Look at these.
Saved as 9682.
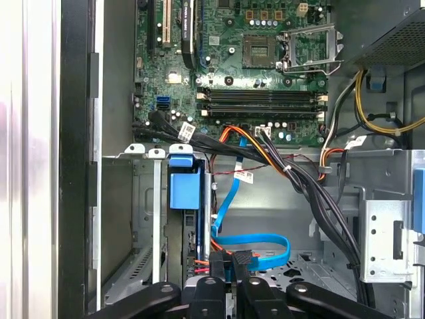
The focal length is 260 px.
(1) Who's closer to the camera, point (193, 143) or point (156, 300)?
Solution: Point (156, 300).
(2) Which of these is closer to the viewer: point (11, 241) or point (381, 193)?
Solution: Point (381, 193).
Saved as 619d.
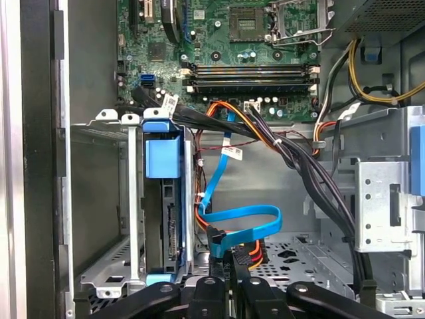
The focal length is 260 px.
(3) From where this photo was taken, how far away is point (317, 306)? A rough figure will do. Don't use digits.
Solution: One hundred one millimetres.
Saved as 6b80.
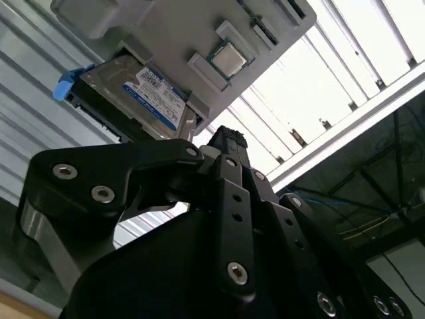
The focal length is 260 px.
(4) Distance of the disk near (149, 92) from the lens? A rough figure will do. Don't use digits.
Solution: Two hundred fifty millimetres.
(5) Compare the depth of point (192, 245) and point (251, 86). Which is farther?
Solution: Point (251, 86).
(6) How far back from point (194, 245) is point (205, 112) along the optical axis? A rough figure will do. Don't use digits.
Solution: Two hundred forty-three millimetres.
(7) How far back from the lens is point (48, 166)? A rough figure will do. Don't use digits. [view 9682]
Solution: Three hundred fifty-four millimetres.
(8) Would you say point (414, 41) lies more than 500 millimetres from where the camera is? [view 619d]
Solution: No.
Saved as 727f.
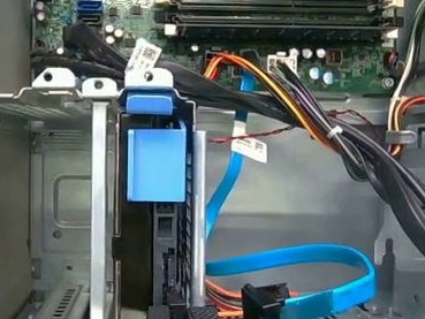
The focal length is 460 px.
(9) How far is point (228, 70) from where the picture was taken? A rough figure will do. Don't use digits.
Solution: Two hundred eighty-nine millimetres.
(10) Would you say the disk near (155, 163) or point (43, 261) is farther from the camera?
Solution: Point (43, 261).
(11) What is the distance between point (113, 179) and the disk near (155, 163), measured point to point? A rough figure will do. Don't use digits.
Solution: Nineteen millimetres.
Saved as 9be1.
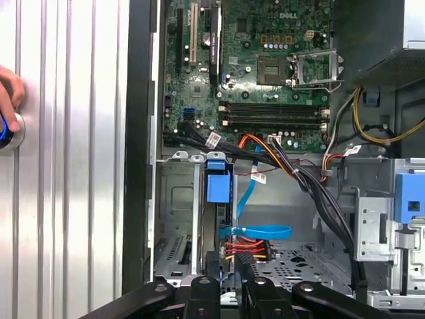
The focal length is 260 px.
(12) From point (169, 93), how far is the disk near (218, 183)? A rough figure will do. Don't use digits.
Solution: One hundred ninety-seven millimetres.
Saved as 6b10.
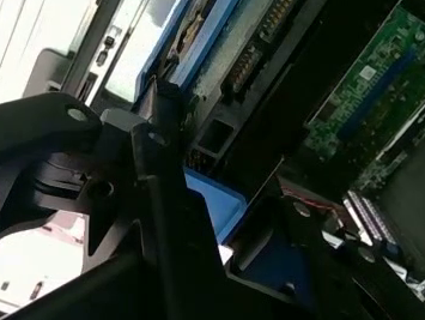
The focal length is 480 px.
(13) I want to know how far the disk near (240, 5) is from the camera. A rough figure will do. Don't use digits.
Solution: One hundred thirty-six millimetres.
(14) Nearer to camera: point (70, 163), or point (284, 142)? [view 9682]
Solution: Point (70, 163).
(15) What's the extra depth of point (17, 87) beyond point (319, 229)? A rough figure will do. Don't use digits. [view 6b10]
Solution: Three hundred forty-five millimetres.
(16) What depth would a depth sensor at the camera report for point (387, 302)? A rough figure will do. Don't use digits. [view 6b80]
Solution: Eighty-four millimetres.
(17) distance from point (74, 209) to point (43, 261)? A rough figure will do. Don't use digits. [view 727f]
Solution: Forty-two millimetres.
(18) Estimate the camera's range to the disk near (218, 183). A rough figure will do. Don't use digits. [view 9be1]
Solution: Two hundred fifty-one millimetres.
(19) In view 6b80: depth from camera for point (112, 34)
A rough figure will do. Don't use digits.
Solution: Three hundred three millimetres.
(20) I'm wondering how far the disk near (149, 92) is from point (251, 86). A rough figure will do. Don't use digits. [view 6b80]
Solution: One hundred forty-one millimetres.
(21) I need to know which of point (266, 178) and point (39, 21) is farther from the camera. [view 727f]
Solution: Point (266, 178).
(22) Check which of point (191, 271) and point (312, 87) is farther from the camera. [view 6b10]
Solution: Point (312, 87).
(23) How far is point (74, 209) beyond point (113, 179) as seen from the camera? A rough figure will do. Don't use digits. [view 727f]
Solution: One hundred forty-one millimetres.
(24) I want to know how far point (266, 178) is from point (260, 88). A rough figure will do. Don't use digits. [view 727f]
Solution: Eighty millimetres.
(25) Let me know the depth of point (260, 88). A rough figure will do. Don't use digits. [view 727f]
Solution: Two hundred seventy-seven millimetres.
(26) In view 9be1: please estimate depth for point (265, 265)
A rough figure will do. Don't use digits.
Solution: Three hundred thirty-eight millimetres.
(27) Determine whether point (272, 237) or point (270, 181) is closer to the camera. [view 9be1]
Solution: Point (272, 237).
